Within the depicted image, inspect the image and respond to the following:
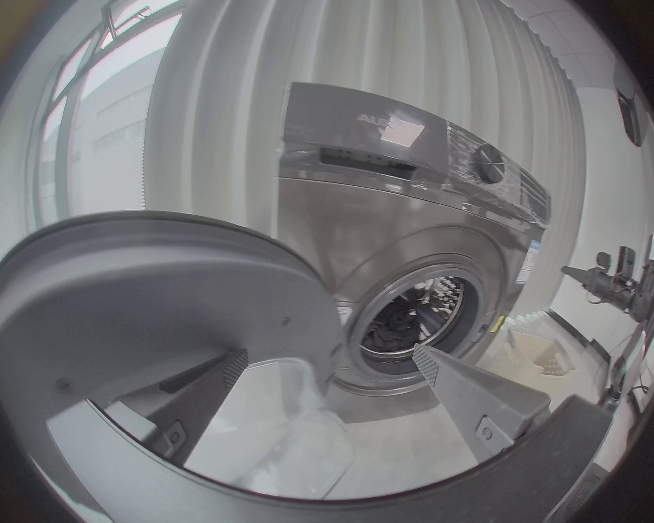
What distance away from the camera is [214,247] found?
0.068 meters

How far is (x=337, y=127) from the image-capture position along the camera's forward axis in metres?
0.167

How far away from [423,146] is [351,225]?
137 mm

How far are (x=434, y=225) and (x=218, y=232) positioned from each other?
0.837ft

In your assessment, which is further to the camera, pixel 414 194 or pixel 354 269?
pixel 354 269

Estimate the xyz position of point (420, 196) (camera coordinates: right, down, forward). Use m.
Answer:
(0.122, -0.083, 0.206)

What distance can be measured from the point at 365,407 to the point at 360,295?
0.419 m

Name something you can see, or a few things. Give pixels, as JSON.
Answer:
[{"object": "open door", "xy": [137, 286]}]

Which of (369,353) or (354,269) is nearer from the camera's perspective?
(354,269)

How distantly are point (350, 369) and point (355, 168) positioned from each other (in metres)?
0.377

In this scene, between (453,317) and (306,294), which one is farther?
(453,317)

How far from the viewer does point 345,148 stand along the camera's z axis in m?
0.174

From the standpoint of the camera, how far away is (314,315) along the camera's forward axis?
0.479 ft

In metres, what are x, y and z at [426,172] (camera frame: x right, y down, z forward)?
(0.125, -0.110, 0.188)

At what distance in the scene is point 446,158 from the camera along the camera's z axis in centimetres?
18.1

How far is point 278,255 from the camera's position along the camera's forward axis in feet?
0.339

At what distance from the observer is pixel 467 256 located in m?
0.254

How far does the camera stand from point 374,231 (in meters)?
0.224
